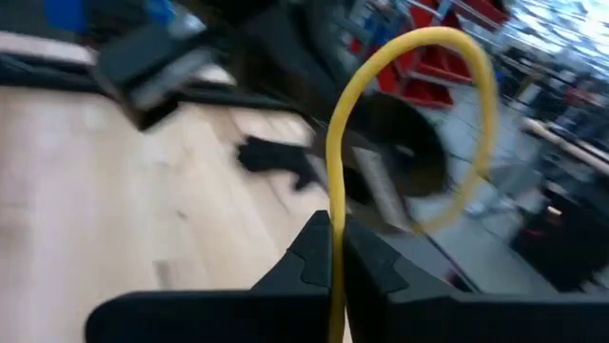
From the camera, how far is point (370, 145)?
16.6 centimetres

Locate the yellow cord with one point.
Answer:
(335, 167)

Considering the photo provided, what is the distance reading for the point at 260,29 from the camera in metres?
0.150

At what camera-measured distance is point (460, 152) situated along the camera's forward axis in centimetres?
331.2

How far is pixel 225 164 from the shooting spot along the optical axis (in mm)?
459

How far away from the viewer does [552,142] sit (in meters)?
1.848

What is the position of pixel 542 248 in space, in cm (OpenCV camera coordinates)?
(156.3, 49.7, 201.4)

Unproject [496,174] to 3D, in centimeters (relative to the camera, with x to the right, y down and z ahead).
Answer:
(195.3, 2.0, 314.6)

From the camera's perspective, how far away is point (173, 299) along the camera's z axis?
0.113 feet

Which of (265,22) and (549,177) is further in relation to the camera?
(549,177)

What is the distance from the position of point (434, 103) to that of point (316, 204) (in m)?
3.283

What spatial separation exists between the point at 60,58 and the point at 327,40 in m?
0.530

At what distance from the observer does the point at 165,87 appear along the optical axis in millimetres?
146

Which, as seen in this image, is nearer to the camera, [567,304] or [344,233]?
[567,304]

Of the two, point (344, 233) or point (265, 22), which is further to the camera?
point (265, 22)

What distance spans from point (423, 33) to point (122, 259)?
1.017 ft

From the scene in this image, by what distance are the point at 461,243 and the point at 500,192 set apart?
831 millimetres

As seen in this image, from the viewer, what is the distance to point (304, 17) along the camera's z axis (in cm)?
16.2
